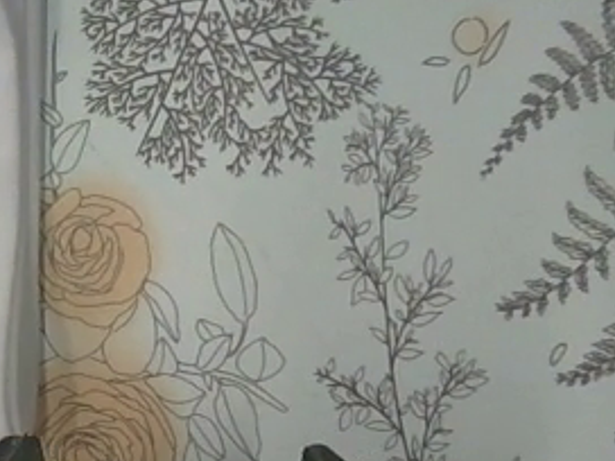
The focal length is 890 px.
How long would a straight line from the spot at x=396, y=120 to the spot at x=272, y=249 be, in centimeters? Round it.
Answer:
4
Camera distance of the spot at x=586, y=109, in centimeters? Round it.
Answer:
20
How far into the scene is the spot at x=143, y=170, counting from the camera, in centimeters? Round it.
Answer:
18
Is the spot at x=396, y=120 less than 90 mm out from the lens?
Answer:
No.
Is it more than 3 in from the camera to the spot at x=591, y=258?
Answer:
Yes.
